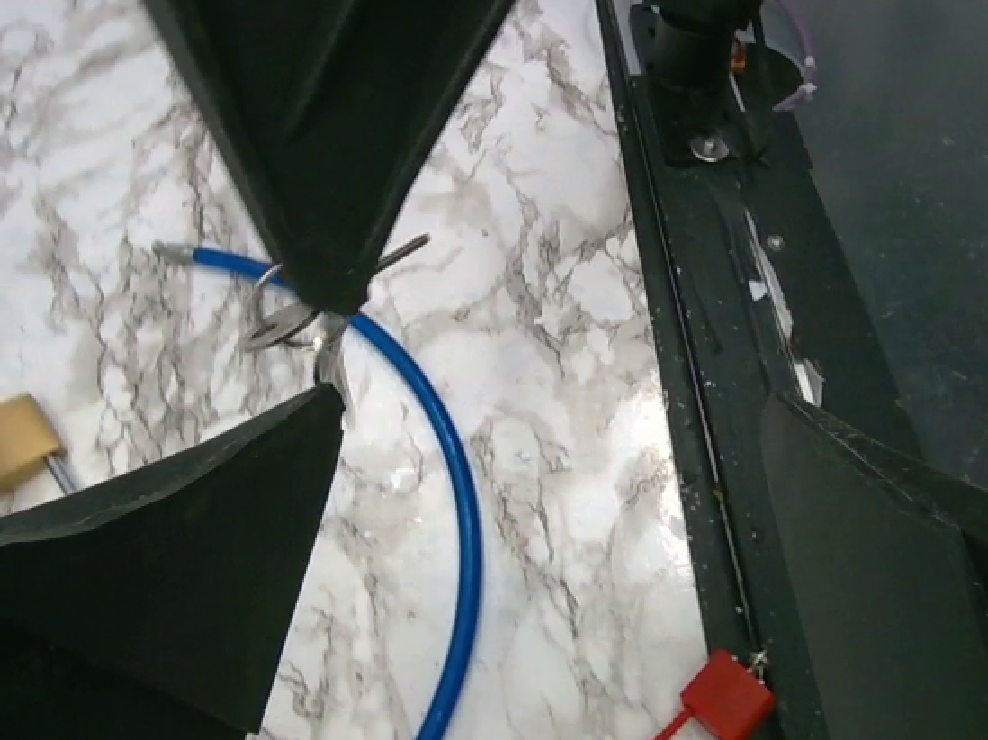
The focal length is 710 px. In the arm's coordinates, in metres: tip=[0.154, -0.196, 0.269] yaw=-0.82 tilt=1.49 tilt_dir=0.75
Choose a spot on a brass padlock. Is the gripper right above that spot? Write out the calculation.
Brass padlock: at (29, 442)
Going straight down, the gripper lands at: (567, 651)
Offset right in the image ~ -0.300 m
Offset up in the image ~ 0.101 m
Image right, in the arm's axes = (cos(yaw), sin(yaw)) = (cos(-0.82), sin(-0.82)) = (0.682, -0.731)
Image up, in the arm's axes = (-sin(yaw), cos(yaw)) = (0.731, 0.682)
Move = offset right * image right + offset up * image up = -0.300 * (0.682, -0.731) + 0.101 * (0.731, 0.682) = (-0.131, 0.288) m
Goal = tip + move = (0.154, -0.196) + (-0.131, 0.288) = (0.023, 0.092) m
Distance to move = sqrt((-0.131)**2 + 0.288**2) = 0.316 m
Lined up (within 0.02 m)? 0.316 >= 0.02, so no
